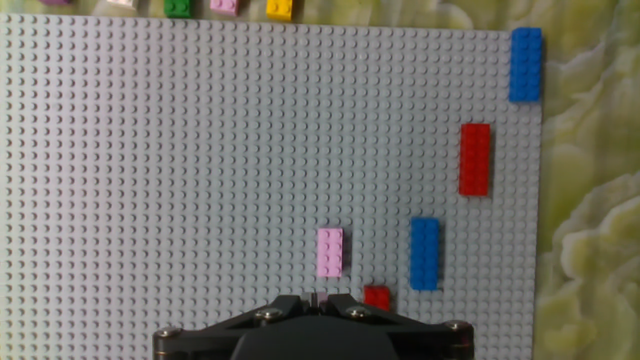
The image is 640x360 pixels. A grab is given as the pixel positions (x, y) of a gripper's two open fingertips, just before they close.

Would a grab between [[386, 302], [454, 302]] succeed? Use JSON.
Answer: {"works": false, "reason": "misses"}

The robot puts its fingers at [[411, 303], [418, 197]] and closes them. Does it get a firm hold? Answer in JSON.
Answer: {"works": true}

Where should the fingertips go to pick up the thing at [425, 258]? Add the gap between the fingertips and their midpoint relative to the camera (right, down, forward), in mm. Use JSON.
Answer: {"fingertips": [[391, 251], [450, 251]], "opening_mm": 40, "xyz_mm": [66, 50, 302]}

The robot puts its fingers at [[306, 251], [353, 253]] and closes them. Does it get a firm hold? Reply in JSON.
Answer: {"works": true}

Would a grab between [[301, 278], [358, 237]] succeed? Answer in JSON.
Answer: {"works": false, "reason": "slips"}

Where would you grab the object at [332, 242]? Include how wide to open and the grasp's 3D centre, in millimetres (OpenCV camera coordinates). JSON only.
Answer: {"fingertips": [[300, 253], [358, 252]], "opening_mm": 38, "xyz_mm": [5, 51, 300]}

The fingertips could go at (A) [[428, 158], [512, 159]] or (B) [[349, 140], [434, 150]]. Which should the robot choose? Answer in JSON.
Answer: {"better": "A", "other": "misses"}

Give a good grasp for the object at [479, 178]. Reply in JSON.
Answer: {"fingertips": [[442, 158], [498, 161]]}

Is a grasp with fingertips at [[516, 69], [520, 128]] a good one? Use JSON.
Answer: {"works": false, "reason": "finger_hits_object"}

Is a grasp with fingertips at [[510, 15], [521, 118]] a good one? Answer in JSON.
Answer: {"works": true}

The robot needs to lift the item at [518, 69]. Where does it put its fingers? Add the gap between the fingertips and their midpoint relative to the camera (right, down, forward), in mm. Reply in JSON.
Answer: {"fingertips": [[492, 66], [550, 68]], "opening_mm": 39, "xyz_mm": [131, -72, 301]}

